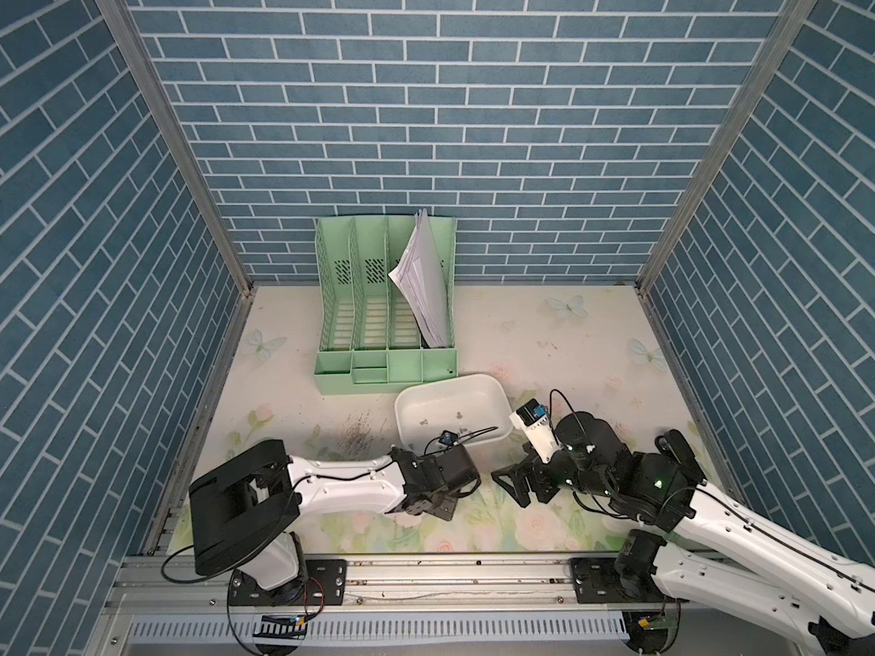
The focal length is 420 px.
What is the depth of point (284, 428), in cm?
94.0
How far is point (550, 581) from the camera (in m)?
0.765
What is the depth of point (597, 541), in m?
0.800
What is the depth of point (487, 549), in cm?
78.8
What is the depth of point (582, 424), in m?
0.540
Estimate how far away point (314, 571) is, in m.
0.757
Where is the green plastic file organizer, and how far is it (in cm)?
(369, 338), 110.4 cm
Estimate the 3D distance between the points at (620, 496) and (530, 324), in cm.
64.4
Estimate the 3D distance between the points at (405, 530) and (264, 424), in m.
0.393
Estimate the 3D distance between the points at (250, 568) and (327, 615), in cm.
26.4
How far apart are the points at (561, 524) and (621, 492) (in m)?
0.323
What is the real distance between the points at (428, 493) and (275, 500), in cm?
25.0
